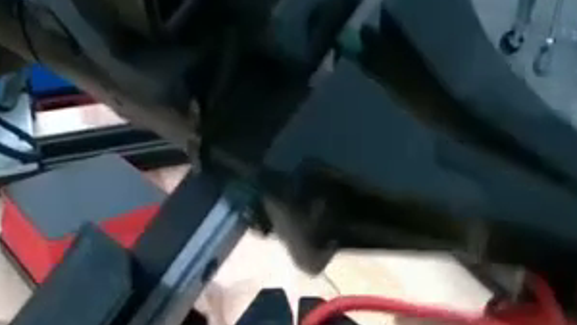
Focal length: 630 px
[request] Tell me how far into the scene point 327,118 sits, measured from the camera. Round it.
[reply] 12 centimeters
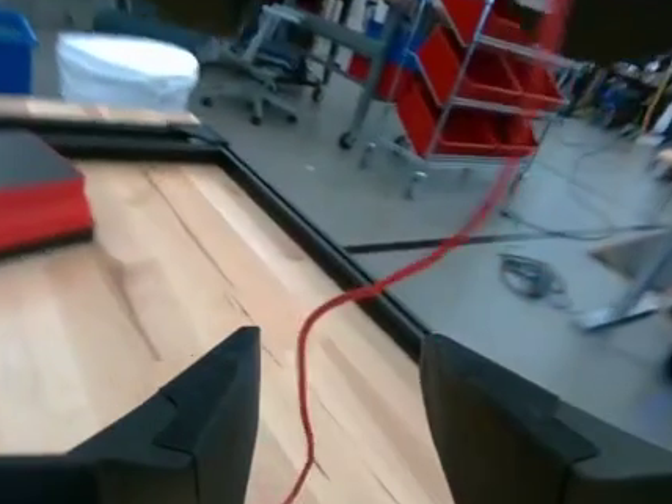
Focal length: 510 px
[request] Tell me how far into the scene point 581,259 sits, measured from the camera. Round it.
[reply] 296 centimeters
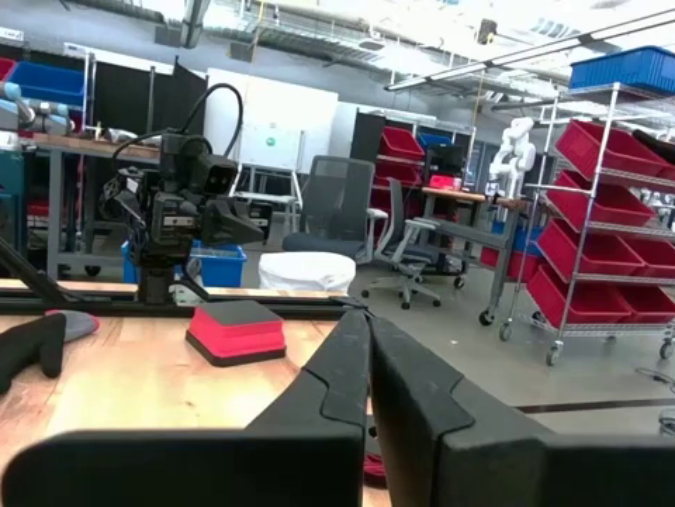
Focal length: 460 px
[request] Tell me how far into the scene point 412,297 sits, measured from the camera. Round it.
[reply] 393 centimeters
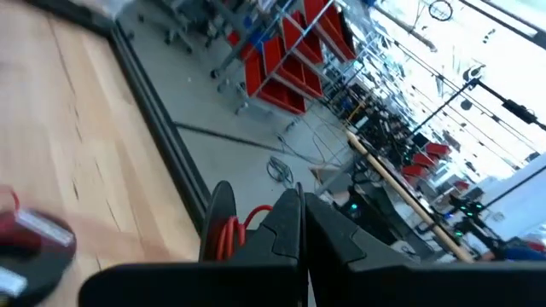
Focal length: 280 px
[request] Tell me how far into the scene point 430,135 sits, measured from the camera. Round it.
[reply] 387 centimeters
